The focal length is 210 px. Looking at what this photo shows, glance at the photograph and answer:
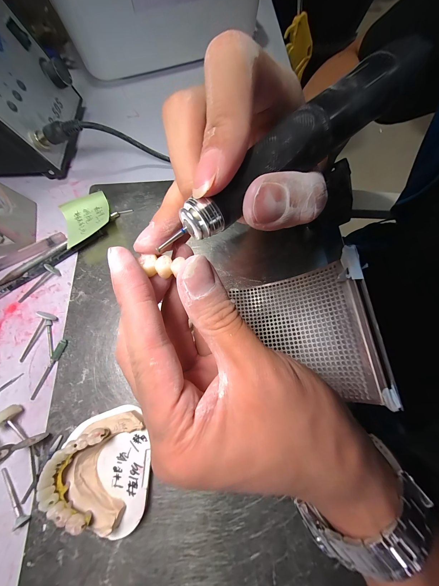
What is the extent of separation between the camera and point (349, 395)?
5.68 inches

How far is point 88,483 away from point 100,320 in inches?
4.89

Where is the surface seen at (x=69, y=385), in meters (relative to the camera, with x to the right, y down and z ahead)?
(-0.134, 0.083, 0.188)

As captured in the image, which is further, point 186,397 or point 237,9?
point 237,9

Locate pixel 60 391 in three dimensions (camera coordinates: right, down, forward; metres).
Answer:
(-0.140, 0.087, 0.186)

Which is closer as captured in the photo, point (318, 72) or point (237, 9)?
point (318, 72)

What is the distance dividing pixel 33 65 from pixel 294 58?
1.430 ft

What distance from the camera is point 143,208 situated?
250mm

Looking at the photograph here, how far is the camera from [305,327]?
174 mm

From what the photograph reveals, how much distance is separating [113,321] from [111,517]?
0.14m

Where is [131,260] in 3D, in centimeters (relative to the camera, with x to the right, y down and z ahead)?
(-3.6, -1.3, 8.6)

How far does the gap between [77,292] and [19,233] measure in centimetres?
8.7

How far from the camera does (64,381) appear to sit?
0.620ft

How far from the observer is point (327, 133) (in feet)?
0.30

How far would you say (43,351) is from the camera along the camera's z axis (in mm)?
198

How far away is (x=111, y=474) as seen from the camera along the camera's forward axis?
6.22 inches

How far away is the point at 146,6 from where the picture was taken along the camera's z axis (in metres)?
0.27

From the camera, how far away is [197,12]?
29.5 cm

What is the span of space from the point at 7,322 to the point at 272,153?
27.3 centimetres

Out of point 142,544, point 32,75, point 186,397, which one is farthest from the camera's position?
point 32,75

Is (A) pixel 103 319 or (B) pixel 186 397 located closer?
(B) pixel 186 397

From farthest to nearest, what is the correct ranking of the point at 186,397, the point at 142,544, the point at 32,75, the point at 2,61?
1. the point at 32,75
2. the point at 2,61
3. the point at 142,544
4. the point at 186,397

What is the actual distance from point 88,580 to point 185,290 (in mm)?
222
